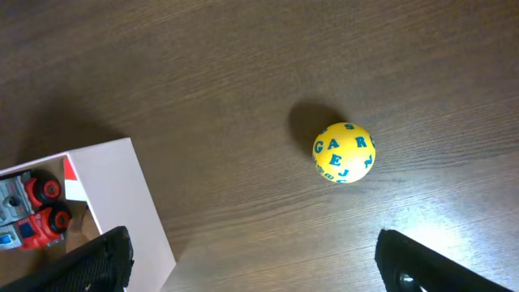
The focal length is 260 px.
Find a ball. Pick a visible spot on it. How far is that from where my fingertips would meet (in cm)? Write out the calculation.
Where the fingertips would meet: pixel (256, 241), depth ≈ 9.5 cm
Ball: pixel (345, 153), depth ≈ 26.1 cm
Ahead = object depth - fingertip depth = 26.1 - 9.5 = 16.6 cm
Right of the fingertips ≈ 8.7 cm
Down from the fingertips ≈ -2.6 cm
Total distance = √(ahead² + right² + down²) = √(16.6² + 8.7² + (-2.6)²) = 18.9 cm
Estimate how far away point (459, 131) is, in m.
0.31
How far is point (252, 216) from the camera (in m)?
0.34
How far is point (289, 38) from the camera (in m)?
0.31
